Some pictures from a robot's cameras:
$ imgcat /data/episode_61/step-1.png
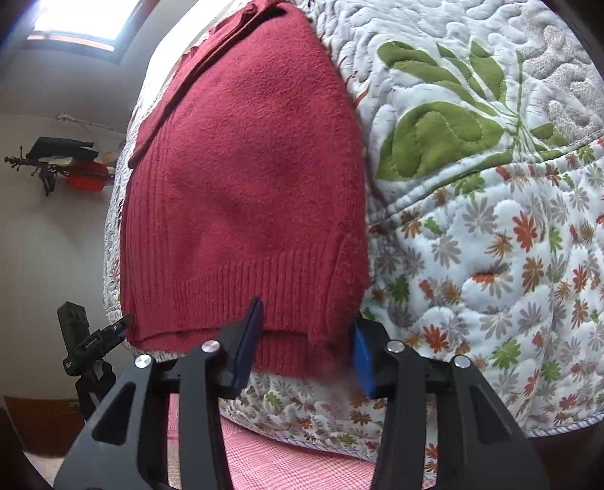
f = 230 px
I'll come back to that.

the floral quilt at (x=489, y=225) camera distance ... 7.0 cm
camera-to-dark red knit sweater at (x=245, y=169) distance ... 15.9 cm
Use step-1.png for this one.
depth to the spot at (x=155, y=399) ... 5.3 cm
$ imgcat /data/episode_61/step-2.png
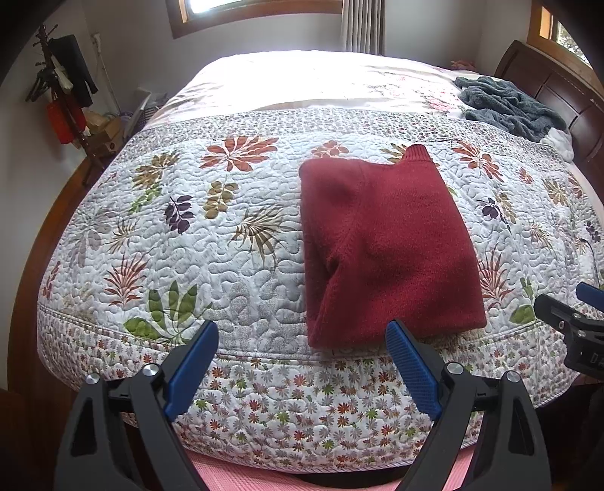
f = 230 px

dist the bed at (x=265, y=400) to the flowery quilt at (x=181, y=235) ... 26.4 cm
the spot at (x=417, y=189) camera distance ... 30.8 cm
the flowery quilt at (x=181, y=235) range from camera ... 32.6 cm
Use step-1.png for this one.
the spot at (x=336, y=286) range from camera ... 10.0 cm
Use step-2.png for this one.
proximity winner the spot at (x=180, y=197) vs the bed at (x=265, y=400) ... the bed at (x=265, y=400)
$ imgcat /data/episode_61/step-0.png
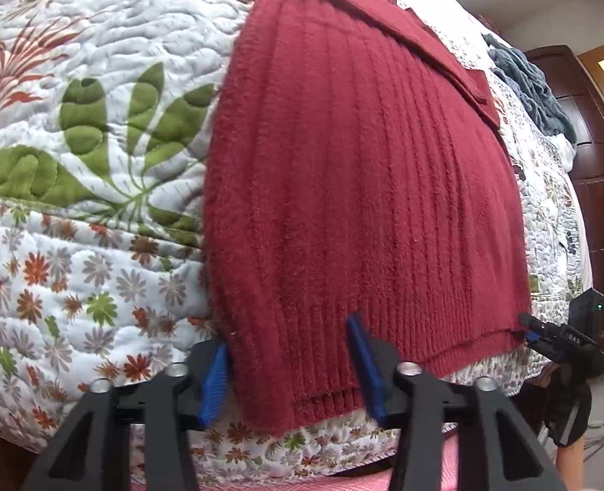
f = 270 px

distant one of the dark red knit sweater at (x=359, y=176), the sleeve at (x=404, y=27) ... the sleeve
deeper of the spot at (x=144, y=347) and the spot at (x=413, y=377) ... the spot at (x=144, y=347)
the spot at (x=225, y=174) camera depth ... 11.9 cm
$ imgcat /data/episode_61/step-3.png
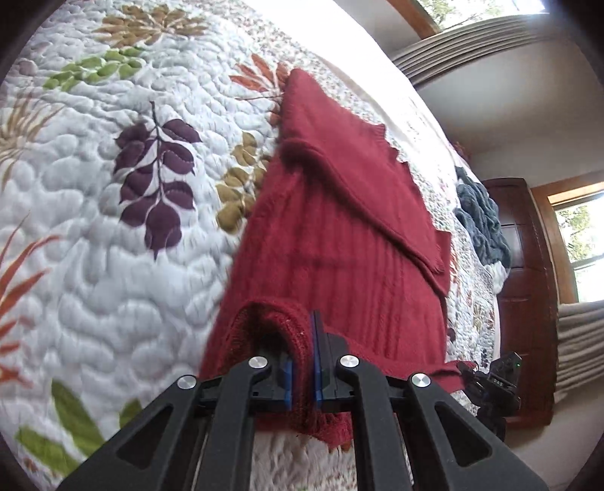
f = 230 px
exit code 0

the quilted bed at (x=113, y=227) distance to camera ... 9.0 cm
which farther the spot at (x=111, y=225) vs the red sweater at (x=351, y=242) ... the red sweater at (x=351, y=242)
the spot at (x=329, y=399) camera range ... 6.4 cm
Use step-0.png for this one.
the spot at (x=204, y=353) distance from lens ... 8.7 cm
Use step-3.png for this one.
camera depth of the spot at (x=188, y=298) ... 11.4 cm
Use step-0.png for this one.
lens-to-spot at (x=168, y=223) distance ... 10.8 cm
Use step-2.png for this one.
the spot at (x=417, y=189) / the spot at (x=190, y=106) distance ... 83.9 cm
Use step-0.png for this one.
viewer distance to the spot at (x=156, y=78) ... 10.6 cm
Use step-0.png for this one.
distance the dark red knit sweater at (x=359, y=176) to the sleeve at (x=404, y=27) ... 30.3 cm
